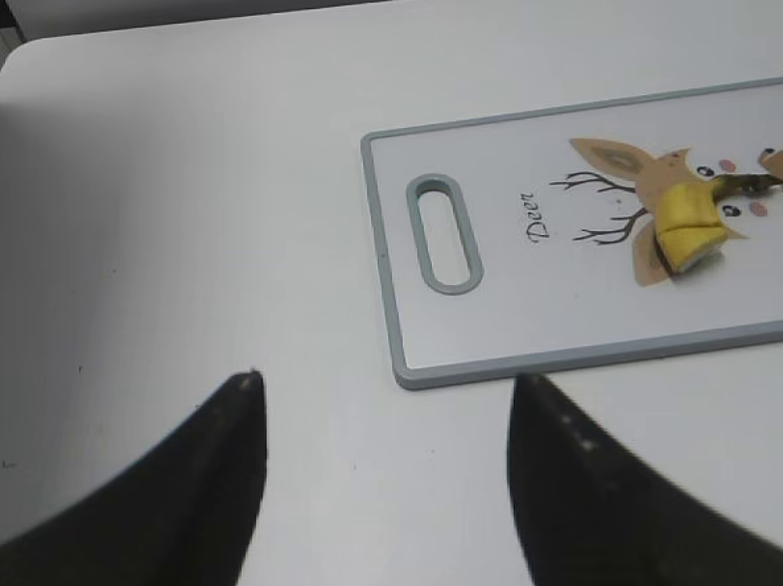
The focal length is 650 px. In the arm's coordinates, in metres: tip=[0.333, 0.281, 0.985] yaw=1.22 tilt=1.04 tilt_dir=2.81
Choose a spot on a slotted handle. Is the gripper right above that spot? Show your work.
Slotted handle: pixel (444, 232)
Spot straight below the gripper: below the picture
Error right in the picture ~ 0.039 m
Error up in the picture ~ 0.243 m
Picture right, in the arm's axes = (cos(yaw), sin(yaw)) = (cos(1.22), sin(1.22)) = (0.344, 0.939)
Picture up, in the arm's axes = (-sin(yaw), cos(yaw)) = (-0.939, 0.344)
Move = error right * picture right + error up * picture up = 0.039 * (0.344, 0.939) + 0.243 * (-0.939, 0.344) = (-0.215, 0.120) m
Goal = tip + move = (0.333, 0.281) + (-0.215, 0.120) = (0.118, 0.401) m
Length of the move = sqrt((-0.215)**2 + 0.120**2) = 0.246 m
Lined up (within 0.02 m)? 0.246 >= 0.02, so no
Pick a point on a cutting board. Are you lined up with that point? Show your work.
Cutting board: pixel (398, 296)
Spot straight below the gripper: below the picture
Error right in the picture ~ 0.006 m
Error up in the picture ~ 0.190 m
Picture right, in the arm's axes = (cos(yaw), sin(yaw)) = (cos(1.22), sin(1.22)) = (0.344, 0.939)
Picture up, in the arm's axes = (-sin(yaw), cos(yaw)) = (-0.939, 0.344)
Move = error right * picture right + error up * picture up = 0.006 * (0.344, 0.939) + 0.190 * (-0.939, 0.344) = (-0.176, 0.071) m
Goal = tip + move = (0.333, 0.281) + (-0.176, 0.071) = (0.157, 0.352) m
Length of the move = sqrt((-0.176)**2 + 0.071**2) = 0.190 m
Lined up (within 0.02 m)? 0.190 >= 0.02, so no
